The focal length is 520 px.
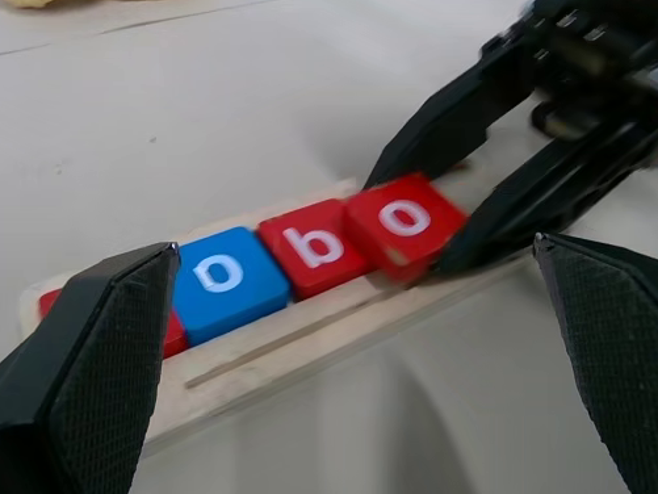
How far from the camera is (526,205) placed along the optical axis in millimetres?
143

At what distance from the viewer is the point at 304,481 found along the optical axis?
11.7 cm

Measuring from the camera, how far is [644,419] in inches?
2.88

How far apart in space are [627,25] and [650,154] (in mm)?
39

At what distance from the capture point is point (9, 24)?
0.922 feet

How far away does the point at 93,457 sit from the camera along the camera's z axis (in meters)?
0.066

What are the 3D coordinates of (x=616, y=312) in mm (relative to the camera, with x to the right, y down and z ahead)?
(43, 10, 79)

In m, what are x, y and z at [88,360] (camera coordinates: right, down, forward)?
(-0.031, 0.014, 0.065)

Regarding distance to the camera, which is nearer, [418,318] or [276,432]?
[276,432]

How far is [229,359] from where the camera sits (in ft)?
0.443

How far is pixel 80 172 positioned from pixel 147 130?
35 millimetres

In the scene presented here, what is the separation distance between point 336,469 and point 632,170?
0.121 metres

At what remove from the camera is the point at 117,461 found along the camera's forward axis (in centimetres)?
7.2

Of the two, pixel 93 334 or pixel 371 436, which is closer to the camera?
pixel 93 334

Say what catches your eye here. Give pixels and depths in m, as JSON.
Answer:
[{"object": "tray", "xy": [327, 331], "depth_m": 0.145}]

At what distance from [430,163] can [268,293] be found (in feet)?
0.245

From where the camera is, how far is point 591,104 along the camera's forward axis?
16.0 centimetres
